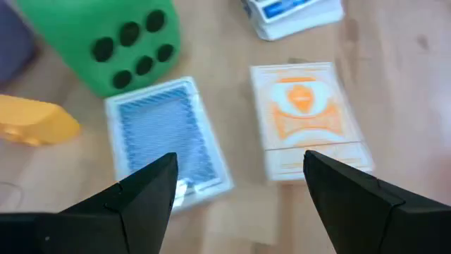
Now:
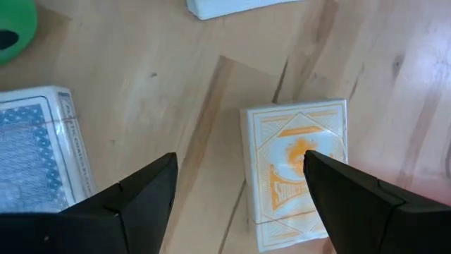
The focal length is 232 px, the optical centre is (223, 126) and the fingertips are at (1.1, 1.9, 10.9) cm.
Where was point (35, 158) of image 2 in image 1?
[183, 118]
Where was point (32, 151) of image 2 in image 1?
[181, 113]
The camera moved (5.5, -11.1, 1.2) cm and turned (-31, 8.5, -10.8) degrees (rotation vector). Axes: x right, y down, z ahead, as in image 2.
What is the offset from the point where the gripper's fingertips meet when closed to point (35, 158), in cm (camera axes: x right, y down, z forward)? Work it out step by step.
Match in image 1: (183, 118)
Lens distortion: small
Without the rotation = (183, 118) rotated by (31, -8.5, 10.8) degrees = (150, -42)
Parallax in y = -42 - 158 = -200 px
Pixels from centre = -42 - 126 = -168 px
Depth = (focal length * move down - pixels from centre * move ahead) / parallax = (232 * (-11.1) - (-168) * 1.2) / (-200) = (-2575.2 - (-201.6)) / (-200) = -2373.6 / (-200) = 11.9 cm
Right of the camera ~ -9.8 cm
Down from the camera ~ 1.7 cm
From the fingertips = (right, down, depth) - fingertips = (-9.8, 1.7, 11.9) - (1.1, 1.9, 10.9) = (-10.9, -0.2, 1.0) cm
Between the fingers? no
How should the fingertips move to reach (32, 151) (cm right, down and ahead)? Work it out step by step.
Match in image 1: (181, 113)
Lens distortion: small
Without the rotation = (181, 113) rotated by (31, -8.5, 10.8) degrees = (148, -50)
Parallax in y = -50 - 151 = -201 px
Pixels from centre = -50 - 126 = -176 px
Depth = (focal length * move down - pixels from centre * move ahead) / parallax = (232 * (-11.1) - (-176) * 1.2) / (-201) = (-2575.2 - (-211.2)) / (-201) = -2364 / (-201) = 11.8 cm
Right of the camera ~ -9.9 cm
Down from the camera ~ 1.3 cm
From the fingertips = (right, down, depth) - fingertips = (-9.9, 1.3, 11.8) - (1.1, 1.9, 10.9) = (-11.0, -0.6, 0.9) cm
Between the fingers? no
